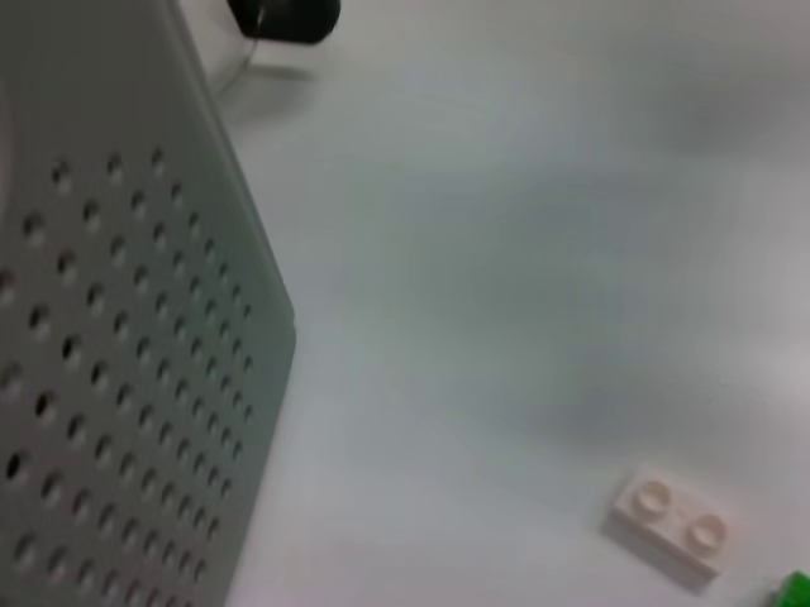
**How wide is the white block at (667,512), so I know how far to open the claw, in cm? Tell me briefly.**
Close to 1.7 centimeters.

